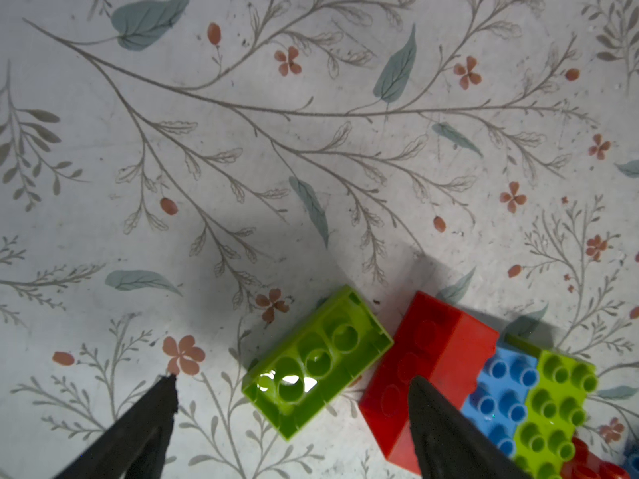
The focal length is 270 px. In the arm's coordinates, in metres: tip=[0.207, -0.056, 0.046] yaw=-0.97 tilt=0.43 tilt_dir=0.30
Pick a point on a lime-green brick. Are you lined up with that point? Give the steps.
Lime-green brick: pixel (342, 340)
Going straight down, the gripper lands at: (282, 357)
Gap right in the picture ≈ 0.027 m
Gap up in the picture ≈ 0.006 m
Picture right, in the arm's axes = (cos(yaw), sin(yaw)) = (cos(-0.97), sin(-0.97)) = (0.565, -0.825)
Picture up, in the arm's axes = (-sin(yaw), cos(yaw)) = (0.825, 0.565)
Move = gap right × picture right + gap up × picture up = 0.027 × (0.565, -0.825) + 0.006 × (0.825, 0.565) = (0.020, -0.019) m
Goal = tip + move = (0.207, -0.056) + (0.020, -0.019) = (0.227, -0.075) m
Length of the move = √(0.020² + (-0.019)²) = 0.028 m
Lined up (within 0.02 m)? 0.028 ≥ 0.02, so no
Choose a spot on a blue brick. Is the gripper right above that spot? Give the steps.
Blue brick: pixel (494, 408)
Going straight down, the gripper lands at: (282, 357)
Gap right in the picture ≈ 0.092 m
Gap up in the picture ≈ -0.021 m
Picture right, in the arm's axes = (cos(yaw), sin(yaw)) = (cos(-0.97), sin(-0.97)) = (0.565, -0.825)
Picture up, in the arm's axes = (-sin(yaw), cos(yaw)) = (0.825, 0.565)
Move = gap right × picture right + gap up × picture up = 0.092 × (0.565, -0.825) + (-0.021) × (0.825, 0.565) = (0.035, -0.088) m
Goal = tip + move = (0.207, -0.056) + (0.035, -0.088) = (0.242, -0.144) m
Length of the move = √(0.035² + (-0.088)²) = 0.095 m
Lined up (within 0.02 m)? 0.095 ≥ 0.02, so no
